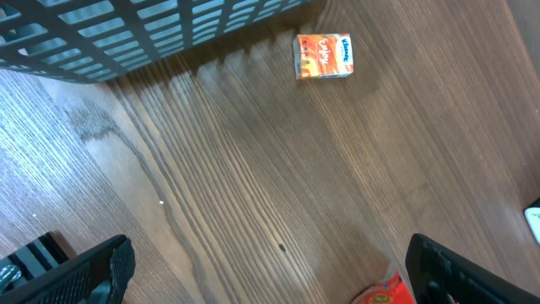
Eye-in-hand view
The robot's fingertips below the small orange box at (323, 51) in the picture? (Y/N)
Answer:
Y.
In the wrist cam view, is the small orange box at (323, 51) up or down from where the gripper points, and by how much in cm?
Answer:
In the gripper's frame, the small orange box at (323, 51)'s up/down displacement from the approach line is 3.5 centimetres up.
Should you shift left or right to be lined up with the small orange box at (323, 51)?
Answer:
Compared with the jaws, the small orange box at (323, 51) is off to the right.
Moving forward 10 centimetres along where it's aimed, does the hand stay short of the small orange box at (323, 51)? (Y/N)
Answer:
Y
